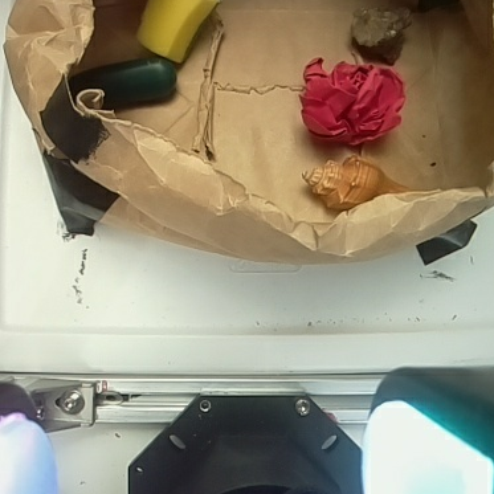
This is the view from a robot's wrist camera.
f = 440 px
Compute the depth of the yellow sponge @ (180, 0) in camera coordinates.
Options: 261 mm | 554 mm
261 mm
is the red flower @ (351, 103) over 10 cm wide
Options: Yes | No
No
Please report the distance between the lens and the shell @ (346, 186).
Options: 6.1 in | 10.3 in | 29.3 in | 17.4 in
10.3 in
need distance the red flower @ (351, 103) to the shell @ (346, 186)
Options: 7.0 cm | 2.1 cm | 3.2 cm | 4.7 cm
4.7 cm
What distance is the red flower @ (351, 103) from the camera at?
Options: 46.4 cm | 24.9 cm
24.9 cm
